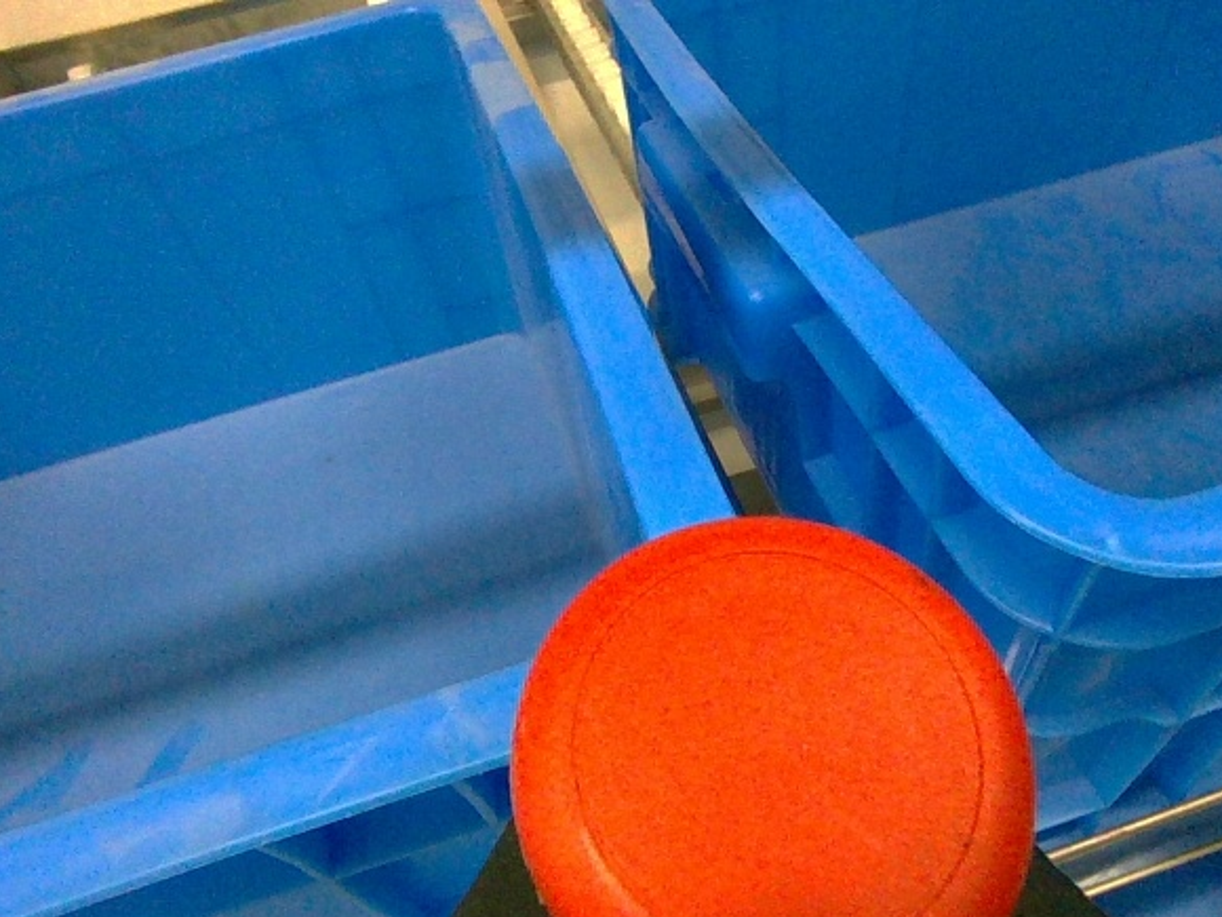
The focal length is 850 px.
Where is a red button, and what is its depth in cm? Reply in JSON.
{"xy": [776, 766], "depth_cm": 6.1}
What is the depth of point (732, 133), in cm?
22.2
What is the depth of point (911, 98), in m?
0.397
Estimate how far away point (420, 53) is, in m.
0.323
